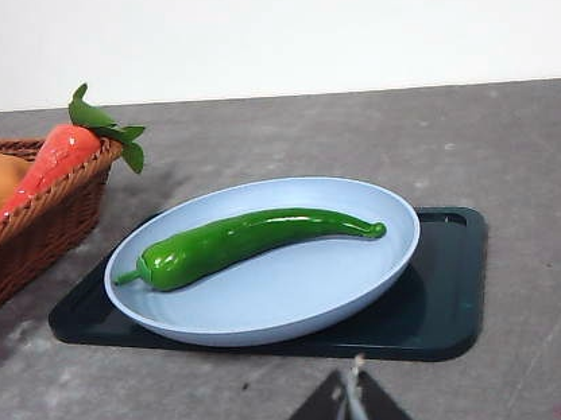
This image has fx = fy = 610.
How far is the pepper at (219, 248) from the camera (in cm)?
40.1
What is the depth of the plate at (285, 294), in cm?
36.1
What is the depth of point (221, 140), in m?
0.647
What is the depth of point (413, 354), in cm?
32.0
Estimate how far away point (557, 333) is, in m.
0.324
